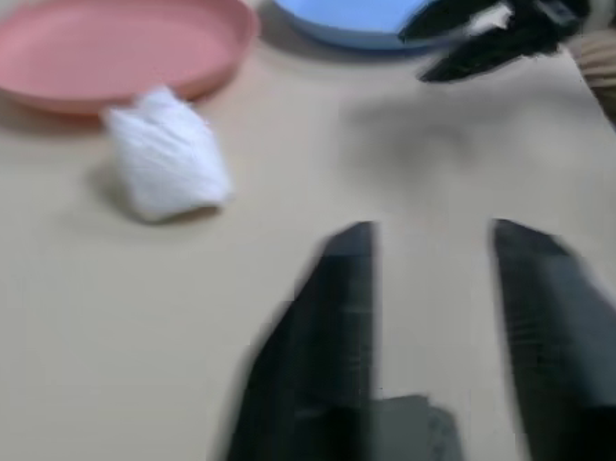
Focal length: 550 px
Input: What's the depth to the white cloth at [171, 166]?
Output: 26.6 cm
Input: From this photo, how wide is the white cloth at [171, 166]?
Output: 4.8 cm
